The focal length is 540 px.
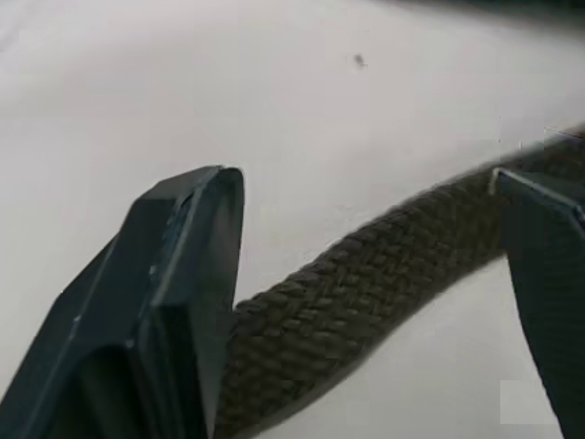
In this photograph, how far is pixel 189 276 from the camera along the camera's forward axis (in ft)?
0.203

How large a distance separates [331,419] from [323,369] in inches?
0.72

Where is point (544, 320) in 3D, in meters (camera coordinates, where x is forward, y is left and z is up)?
(0.076, -0.036, -0.014)

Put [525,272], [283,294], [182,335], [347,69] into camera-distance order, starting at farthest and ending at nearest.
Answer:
[347,69]
[283,294]
[525,272]
[182,335]

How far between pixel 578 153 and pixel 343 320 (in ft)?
0.246

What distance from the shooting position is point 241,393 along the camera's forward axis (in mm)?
116

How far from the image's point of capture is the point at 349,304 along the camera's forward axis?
0.123 meters

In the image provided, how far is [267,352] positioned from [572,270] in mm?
68

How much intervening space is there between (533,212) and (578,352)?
21 mm

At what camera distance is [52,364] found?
0.185 feet

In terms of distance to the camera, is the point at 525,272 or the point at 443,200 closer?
the point at 525,272

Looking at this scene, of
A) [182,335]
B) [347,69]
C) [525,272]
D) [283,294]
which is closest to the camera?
[182,335]

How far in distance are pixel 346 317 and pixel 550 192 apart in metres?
0.059

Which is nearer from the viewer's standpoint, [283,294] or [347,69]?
[283,294]

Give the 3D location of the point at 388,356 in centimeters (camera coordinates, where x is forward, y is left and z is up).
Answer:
(13.9, -2.5, -3.5)

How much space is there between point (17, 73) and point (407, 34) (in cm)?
14.1

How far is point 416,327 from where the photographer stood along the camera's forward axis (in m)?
0.141

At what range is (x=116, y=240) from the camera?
6.7 cm

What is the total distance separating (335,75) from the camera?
0.184 m

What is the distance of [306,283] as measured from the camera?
12.2cm

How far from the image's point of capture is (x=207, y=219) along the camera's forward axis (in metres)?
0.069

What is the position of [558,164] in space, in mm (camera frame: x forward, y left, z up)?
(132, -68, 14)
